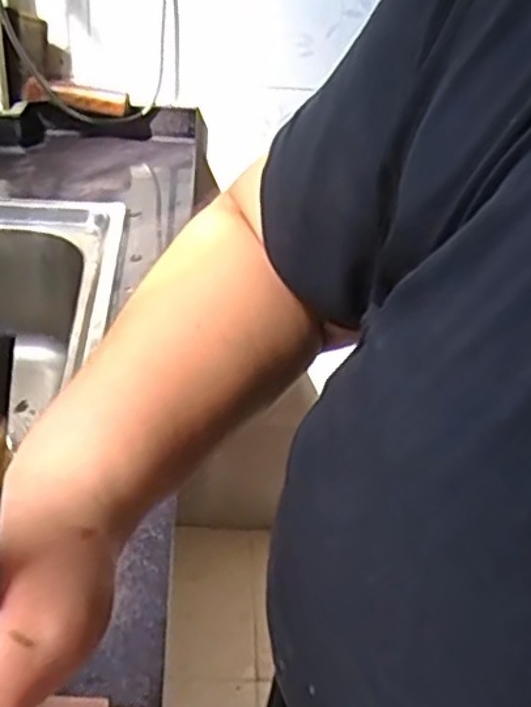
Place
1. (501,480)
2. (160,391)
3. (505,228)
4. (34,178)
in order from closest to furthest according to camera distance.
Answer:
(501,480), (505,228), (160,391), (34,178)

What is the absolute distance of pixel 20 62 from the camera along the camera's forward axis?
921 millimetres

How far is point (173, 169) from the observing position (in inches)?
39.06

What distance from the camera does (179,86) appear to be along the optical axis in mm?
985

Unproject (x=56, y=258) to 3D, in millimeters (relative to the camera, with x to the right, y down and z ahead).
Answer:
(-213, -98, 788)

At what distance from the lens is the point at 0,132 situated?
935 millimetres

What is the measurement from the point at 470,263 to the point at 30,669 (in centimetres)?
15.7

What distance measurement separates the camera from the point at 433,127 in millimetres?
242

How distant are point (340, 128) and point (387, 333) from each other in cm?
9.8

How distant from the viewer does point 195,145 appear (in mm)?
998

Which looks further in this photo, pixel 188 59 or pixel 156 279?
pixel 188 59

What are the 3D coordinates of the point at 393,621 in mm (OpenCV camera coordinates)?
(31, 66, 202)

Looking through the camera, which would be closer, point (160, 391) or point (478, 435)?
point (478, 435)

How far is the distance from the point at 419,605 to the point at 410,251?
110mm

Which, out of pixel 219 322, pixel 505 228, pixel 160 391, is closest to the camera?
pixel 505 228

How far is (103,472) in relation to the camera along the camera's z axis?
26.2 cm

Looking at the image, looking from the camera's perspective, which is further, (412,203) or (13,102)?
(13,102)

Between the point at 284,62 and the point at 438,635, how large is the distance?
879mm

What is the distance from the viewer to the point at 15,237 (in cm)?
84.4

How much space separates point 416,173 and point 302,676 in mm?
153

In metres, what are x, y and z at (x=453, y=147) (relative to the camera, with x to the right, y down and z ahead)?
(0.056, -0.062, 0.236)

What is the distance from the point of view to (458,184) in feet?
0.764

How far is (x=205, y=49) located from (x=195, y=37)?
0.020 m
